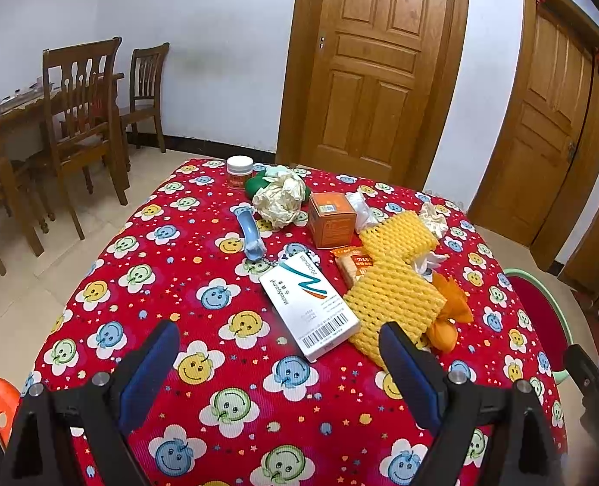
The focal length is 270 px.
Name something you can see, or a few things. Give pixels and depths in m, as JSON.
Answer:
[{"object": "table", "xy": [207, 395], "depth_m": 0.158}]

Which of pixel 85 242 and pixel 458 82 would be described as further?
pixel 458 82

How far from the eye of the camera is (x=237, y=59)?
136.5 centimetres

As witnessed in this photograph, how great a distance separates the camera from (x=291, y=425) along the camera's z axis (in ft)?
0.49

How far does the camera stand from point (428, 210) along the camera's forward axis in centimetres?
35.0

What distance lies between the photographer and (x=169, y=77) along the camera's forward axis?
1527mm

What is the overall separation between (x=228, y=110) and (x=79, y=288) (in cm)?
171.5

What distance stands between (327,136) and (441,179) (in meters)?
0.81

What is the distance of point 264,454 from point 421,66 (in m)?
1.83

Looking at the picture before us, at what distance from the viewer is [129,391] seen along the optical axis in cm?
5.7

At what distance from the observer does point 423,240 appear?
0.873 ft

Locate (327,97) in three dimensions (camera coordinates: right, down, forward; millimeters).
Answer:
(201, -964, 1572)

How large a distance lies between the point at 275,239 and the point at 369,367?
7.06 inches

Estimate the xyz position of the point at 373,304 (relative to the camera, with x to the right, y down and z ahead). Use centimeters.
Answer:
(6.2, 5.1, 21.1)

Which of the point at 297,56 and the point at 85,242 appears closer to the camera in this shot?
the point at 85,242

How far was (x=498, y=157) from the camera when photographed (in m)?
1.21

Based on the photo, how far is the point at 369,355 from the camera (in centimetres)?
19.7

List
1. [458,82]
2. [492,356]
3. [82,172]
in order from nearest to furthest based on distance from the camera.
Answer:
1. [492,356]
2. [458,82]
3. [82,172]
